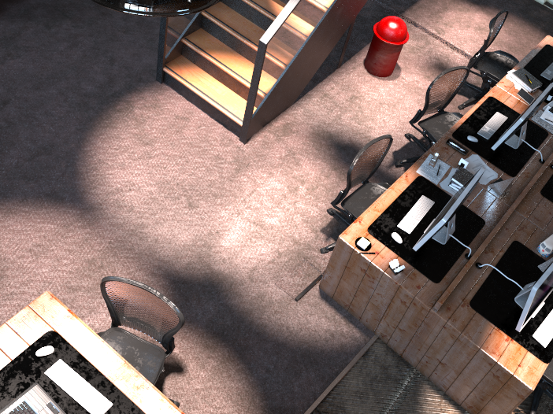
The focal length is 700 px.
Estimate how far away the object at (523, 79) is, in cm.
731.6
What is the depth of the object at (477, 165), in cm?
624.8
